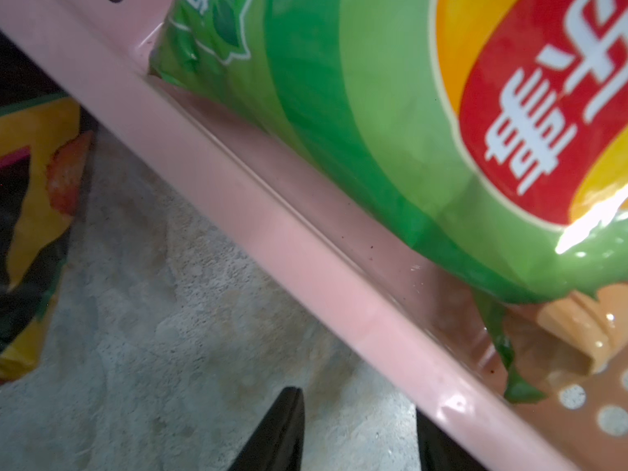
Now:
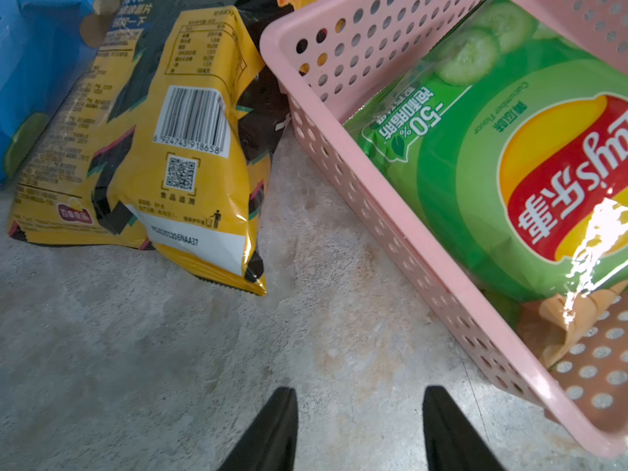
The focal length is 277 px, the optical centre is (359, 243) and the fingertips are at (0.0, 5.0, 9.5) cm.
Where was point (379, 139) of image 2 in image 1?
[192, 18]
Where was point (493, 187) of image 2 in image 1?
[425, 71]
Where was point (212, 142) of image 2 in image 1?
out of view
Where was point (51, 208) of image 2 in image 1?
out of view
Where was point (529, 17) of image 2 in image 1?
out of view
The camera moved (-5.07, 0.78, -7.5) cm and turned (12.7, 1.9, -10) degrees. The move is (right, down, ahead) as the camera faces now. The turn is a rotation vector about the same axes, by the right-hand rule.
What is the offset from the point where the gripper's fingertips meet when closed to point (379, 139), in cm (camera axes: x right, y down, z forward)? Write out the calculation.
In image 1: (192, 18)
Lens distortion: small
With the camera's turn undone = (192, 18) rotated by (-12.7, -1.9, 10) degrees = (236, 81)
Parallax in x = 236 − 379 = -143 px
Pixels from centre = 236 − 359 = -123 px
Depth = (focal length × move right − pixels from centre × move ahead) / parallax = (277 × (-5.07) − (-123) × (-7.5)) / (-143) = (-1404.39 − 922.5) / (-143) = -2326.89 / (-143) = 16.3 cm
Right of the camera ≈ 1.2 cm
Down from the camera ≈ -5.7 cm
From the fingertips = (right, down, depth) − fingertips = (1.2, -5.7, 16.3) − (0.0, 5.0, 9.5) = (1.2, -10.7, 6.8) cm
Between the fingers? no
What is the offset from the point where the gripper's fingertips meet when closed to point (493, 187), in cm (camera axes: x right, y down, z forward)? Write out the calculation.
In image 1: (425, 71)
Lens distortion: small
With the camera's turn undone = (425, 71) rotated by (-12.7, -1.9, 10) degrees = (430, 159)
Parallax in x = 430 − 493 = -63 px
Pixels from centre = 430 − 359 = 71 px
Depth = (focal length × move right − pixels from centre × move ahead) / parallax = (277 × (-5.07) − 71 × (-7.5)) / (-63) = (-1404.39 − (-532.5)) / (-63) = -871.89 / (-63) = 13.8 cm
Right of the camera ≈ 6.7 cm
Down from the camera ≈ -2.6 cm
From the fingertips = (right, down, depth) − fingertips = (6.7, -2.6, 13.8) − (0.0, 5.0, 9.5) = (6.7, -7.6, 4.3) cm
Between the fingers? no
